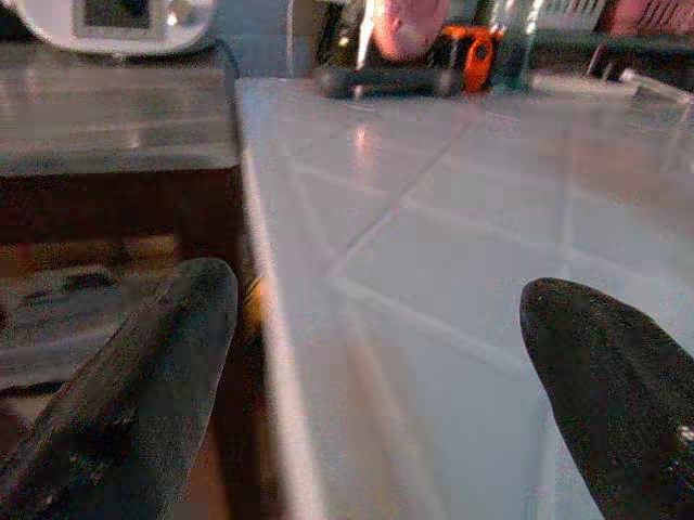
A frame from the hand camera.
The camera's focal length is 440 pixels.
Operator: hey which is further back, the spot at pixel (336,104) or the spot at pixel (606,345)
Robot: the spot at pixel (336,104)
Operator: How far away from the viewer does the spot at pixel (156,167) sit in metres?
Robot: 0.375 metres
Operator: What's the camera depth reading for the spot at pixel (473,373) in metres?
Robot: 0.177 metres
